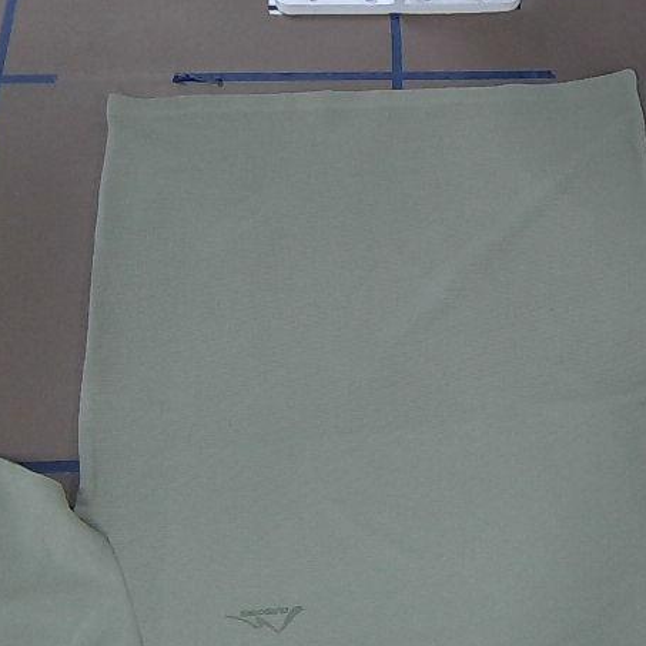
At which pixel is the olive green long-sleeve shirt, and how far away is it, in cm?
(382, 501), 81.0 cm
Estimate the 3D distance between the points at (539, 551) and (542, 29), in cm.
55.0
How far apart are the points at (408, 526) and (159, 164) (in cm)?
42.7
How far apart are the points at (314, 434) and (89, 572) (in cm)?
20.5
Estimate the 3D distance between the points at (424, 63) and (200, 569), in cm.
54.3
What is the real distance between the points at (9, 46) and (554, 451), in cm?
68.1
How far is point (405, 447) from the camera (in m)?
0.838
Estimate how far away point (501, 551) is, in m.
0.791
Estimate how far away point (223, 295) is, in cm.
88.5
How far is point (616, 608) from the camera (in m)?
0.780
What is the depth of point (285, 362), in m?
0.867
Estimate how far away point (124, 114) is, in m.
0.956
